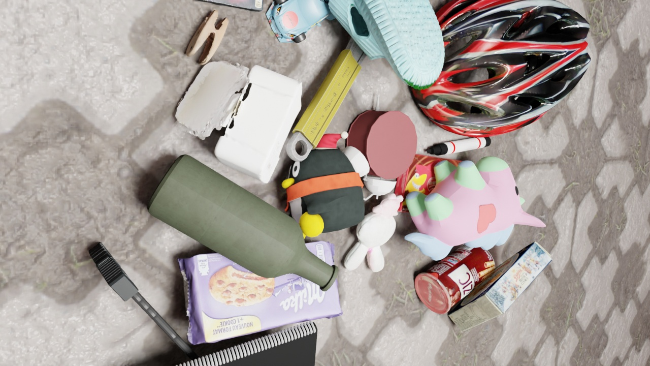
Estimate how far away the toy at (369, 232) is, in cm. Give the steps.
Opposite edges: (394, 193), (371, 269)
Real size ≈ 11.3 cm
Size in the image = √((394 − 371)² + (269 − 193)²) = 79 px
Focal length ≈ 470 px
Depth = focal length × real size ÷ size in the image = 470 × 11.3 ÷ 79 = 67.2 cm
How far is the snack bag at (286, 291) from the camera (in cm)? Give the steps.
Opposite edges: (185, 300), (337, 283)
Real size ≈ 18.1 cm
Size in the image = √((337 − 185)² + (300 − 283)²) = 153 px
Depth = focal length × real size ÷ size in the image = 470 × 18.1 ÷ 153 = 55.6 cm
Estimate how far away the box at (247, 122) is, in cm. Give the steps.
Opposite edges: (185, 92), (288, 135)
Real size ≈ 11.9 cm
Size in the image = √((288 − 185)² + (135 − 92)²) = 112 px
Depth = focal length × real size ÷ size in the image = 470 × 11.9 ÷ 112 = 49.9 cm
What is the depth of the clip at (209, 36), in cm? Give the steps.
Opposite edges: (217, 10), (188, 56)
Real size ≈ 5.8 cm
Size in the image = √((217 − 188)² + (56 − 10)²) = 54 px
Depth = focal length × real size ÷ size in the image = 470 × 5.8 ÷ 54 = 50.5 cm
